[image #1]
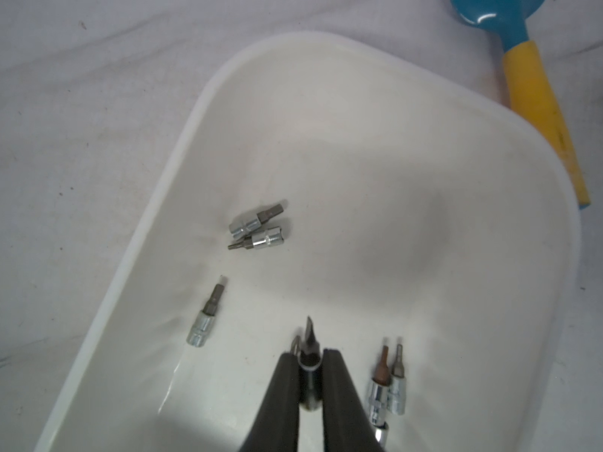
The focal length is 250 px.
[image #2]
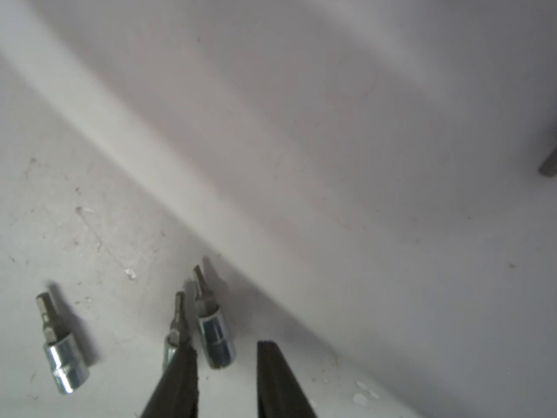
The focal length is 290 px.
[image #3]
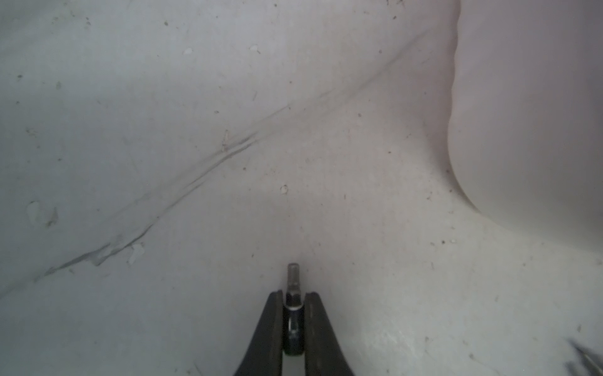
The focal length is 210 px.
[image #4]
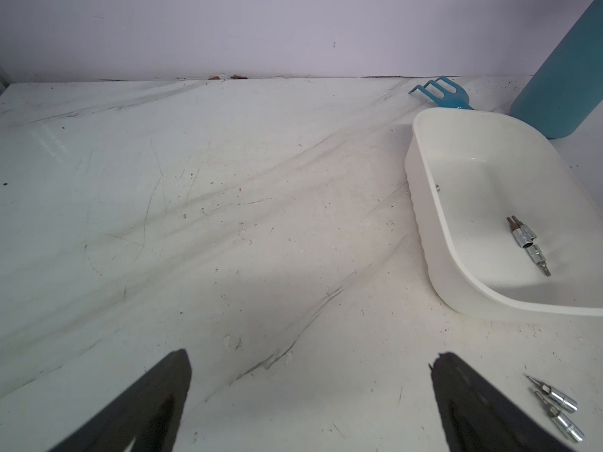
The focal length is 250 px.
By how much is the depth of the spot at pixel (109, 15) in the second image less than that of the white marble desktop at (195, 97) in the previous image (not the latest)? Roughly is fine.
30 millimetres
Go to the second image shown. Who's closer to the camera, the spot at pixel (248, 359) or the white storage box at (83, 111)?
The white storage box at (83, 111)
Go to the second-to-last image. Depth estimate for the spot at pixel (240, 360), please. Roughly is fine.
97 millimetres
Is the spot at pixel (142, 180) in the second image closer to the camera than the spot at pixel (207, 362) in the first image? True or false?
True
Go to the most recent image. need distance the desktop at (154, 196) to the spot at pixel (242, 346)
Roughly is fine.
200 millimetres
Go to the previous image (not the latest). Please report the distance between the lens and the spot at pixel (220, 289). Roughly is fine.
100 millimetres
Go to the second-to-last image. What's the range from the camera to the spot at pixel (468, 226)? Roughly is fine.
100 millimetres
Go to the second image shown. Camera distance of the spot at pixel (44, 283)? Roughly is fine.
94 millimetres
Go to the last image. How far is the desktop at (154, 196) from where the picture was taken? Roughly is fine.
312 millimetres
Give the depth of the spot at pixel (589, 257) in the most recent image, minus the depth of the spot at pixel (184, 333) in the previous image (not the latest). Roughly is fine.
133 millimetres
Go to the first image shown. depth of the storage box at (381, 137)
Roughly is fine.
147 millimetres
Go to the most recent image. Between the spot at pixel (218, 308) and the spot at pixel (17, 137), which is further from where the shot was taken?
The spot at pixel (17, 137)
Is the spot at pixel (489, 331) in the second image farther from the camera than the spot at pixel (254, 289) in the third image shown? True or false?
True
